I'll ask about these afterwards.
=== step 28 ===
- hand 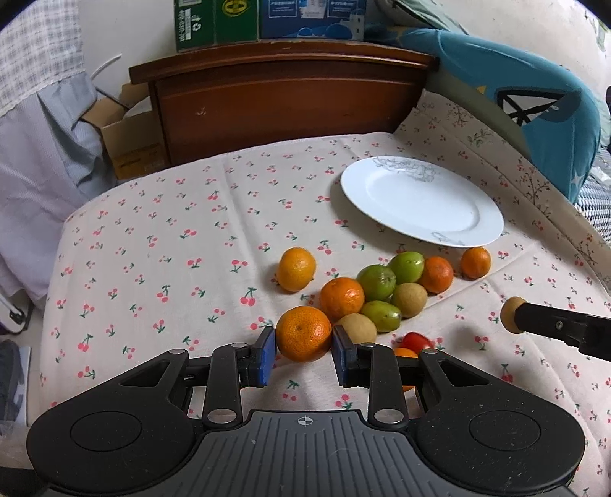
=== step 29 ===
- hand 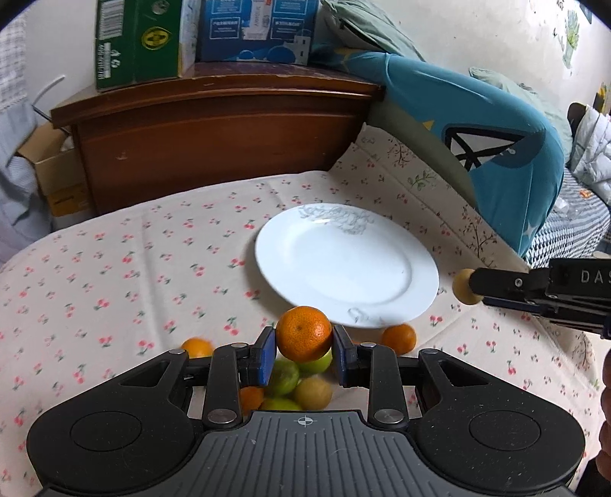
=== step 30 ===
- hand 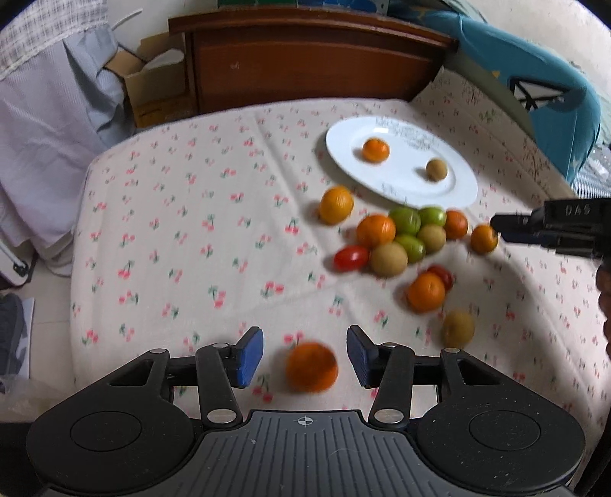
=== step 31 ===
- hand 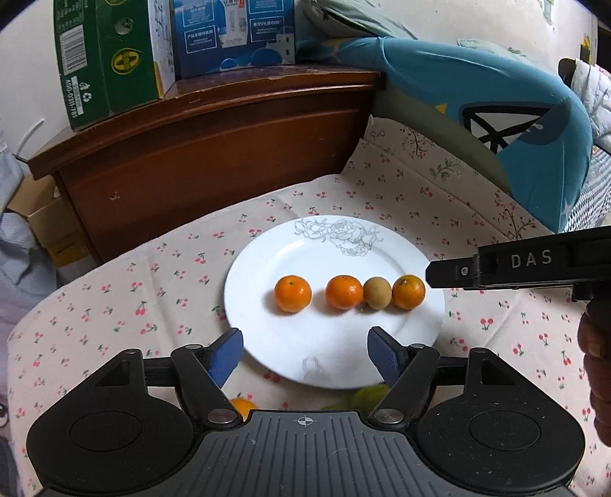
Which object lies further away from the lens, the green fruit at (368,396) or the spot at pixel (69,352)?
The spot at pixel (69,352).
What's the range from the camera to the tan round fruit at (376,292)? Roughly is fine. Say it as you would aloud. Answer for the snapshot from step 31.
Twenty-four centimetres.
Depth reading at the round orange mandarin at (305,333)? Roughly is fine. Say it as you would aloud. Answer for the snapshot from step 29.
Fourteen centimetres.
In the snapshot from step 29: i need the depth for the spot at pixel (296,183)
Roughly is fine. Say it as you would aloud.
Forty-two centimetres.
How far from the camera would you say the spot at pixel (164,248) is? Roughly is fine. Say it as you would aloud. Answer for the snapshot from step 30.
Twenty-three centimetres.
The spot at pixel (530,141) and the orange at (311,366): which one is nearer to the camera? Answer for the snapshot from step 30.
The orange at (311,366).
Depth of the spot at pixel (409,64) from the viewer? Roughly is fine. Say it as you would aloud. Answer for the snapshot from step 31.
Twenty-nine centimetres.
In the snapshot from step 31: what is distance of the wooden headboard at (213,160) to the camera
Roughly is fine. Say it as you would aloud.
Thirty-three centimetres.
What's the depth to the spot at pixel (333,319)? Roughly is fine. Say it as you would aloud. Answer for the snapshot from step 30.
Twenty centimetres.
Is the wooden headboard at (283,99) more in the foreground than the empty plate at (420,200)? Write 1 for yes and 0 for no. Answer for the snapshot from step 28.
0
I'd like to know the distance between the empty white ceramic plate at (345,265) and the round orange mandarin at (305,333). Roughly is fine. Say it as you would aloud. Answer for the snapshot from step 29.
Eighteen centimetres.
